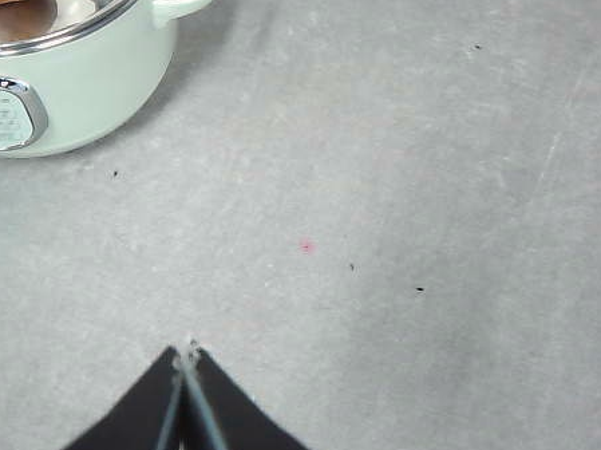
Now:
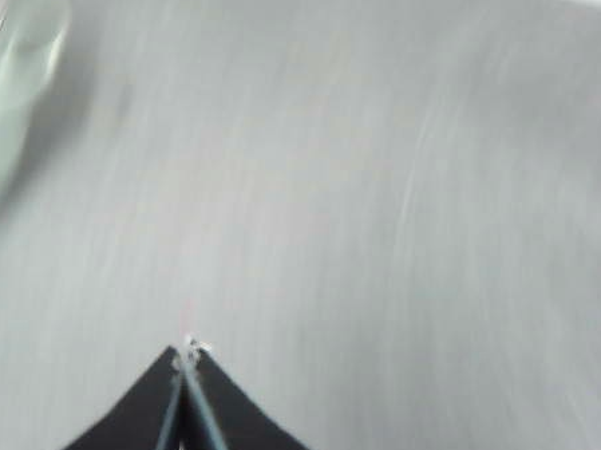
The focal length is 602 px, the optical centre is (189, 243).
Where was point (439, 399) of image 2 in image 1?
[549, 354]
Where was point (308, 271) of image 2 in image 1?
[435, 211]
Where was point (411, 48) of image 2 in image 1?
out of view
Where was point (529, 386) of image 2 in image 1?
out of view
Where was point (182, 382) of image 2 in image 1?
on the gripper
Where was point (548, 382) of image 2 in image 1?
out of view
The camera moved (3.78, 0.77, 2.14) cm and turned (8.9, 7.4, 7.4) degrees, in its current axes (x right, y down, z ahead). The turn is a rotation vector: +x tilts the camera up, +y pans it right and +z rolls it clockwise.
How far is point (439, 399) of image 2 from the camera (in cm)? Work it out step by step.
In image 1: (549, 354)
Lens distortion: small
Without the rotation = (549, 354) rotated by (-8.9, -7.4, -7.4) degrees = (477, 401)
Disparity in x = 477 - 439 = 38 px
Pixels from centre = 477 - 189 = 288 px
Depth = (focal length · move right - pixels from centre · move ahead) / disparity = (602 · 3.78 - 288 · 2.14) / 38 = (2275.56 - 616.32) / 38 = 1659.24 / 38 = 43.7 cm
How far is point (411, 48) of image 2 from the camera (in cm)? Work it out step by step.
In image 1: out of view, so can't triangulate
Estimated depth ≈ 64.8 cm
